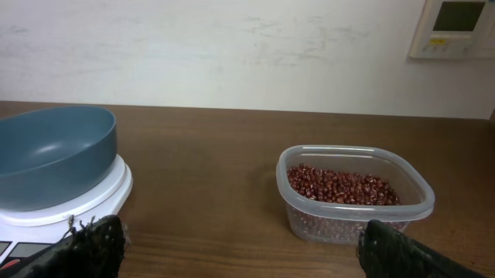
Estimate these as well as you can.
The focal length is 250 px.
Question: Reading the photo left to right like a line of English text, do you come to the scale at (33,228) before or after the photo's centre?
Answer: before

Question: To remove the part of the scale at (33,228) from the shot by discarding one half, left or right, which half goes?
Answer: left

